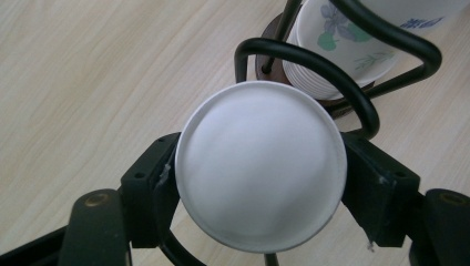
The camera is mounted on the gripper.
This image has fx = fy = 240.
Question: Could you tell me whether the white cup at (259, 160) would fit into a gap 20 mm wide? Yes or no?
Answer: no

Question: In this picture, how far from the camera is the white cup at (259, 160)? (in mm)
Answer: 74 mm

